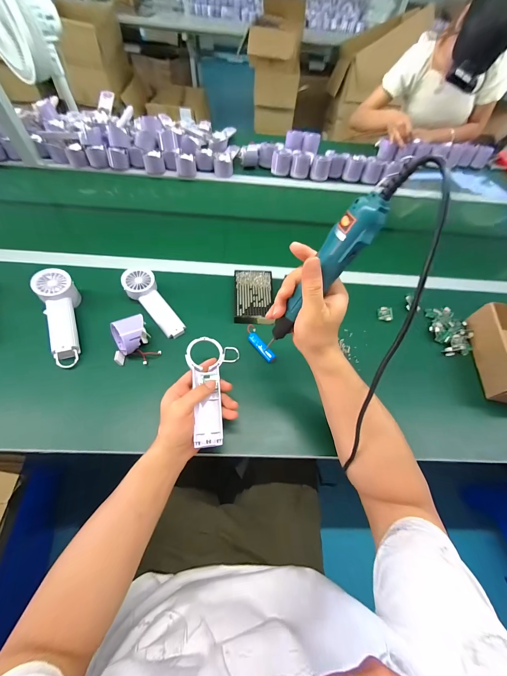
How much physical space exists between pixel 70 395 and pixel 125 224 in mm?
721

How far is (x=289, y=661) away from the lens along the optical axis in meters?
0.242

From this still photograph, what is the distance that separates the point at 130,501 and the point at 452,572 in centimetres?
35.9

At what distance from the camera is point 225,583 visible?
362mm

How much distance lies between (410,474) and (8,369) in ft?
2.831

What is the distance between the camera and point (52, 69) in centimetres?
106.6

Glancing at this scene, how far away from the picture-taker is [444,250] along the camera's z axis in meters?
1.647

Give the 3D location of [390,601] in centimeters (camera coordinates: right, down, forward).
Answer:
(13.7, 26.4, 24.7)

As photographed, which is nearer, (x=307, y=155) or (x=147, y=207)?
(x=307, y=155)

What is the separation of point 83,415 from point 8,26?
1.438 meters

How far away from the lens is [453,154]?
3.346 ft

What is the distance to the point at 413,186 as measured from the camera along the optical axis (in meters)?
1.360

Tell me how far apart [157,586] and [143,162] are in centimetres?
110.7

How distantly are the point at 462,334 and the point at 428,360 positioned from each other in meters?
0.084

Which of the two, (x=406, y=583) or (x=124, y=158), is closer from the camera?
(x=406, y=583)

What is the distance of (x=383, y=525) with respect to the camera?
12.47 inches

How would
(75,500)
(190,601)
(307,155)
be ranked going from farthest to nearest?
1. (307,155)
2. (75,500)
3. (190,601)

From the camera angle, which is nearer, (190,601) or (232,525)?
(190,601)

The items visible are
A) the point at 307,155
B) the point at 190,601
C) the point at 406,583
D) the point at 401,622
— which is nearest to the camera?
the point at 401,622

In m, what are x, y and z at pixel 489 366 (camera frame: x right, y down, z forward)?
(0.463, 0.056, 0.484)

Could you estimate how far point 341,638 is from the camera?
0.242 metres

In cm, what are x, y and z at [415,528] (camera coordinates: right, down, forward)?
(18.7, 21.9, 28.4)

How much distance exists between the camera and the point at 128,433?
926mm
